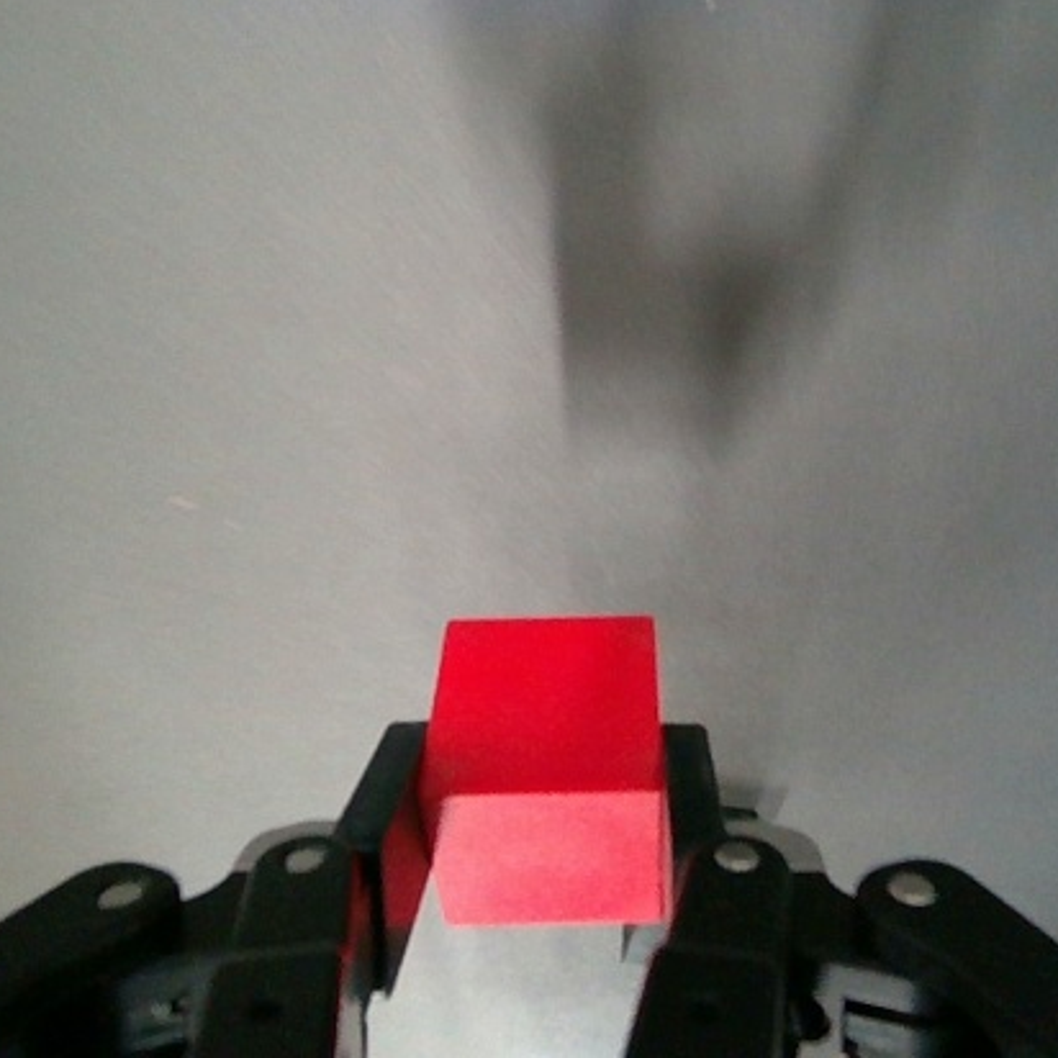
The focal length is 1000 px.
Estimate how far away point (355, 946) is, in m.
0.116
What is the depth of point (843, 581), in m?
0.231
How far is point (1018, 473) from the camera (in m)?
0.209
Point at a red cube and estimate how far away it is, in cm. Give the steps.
Pixel: (545, 812)
Endpoints: (539, 619), (548, 922)
Apparent size = √((548 − 539)² + (922 − 619)²) = 303 px
Real size ≈ 4.5 cm
Depth = focal length × real size ÷ apparent size = 1000 × 4.5 ÷ 303 = 14.9 cm
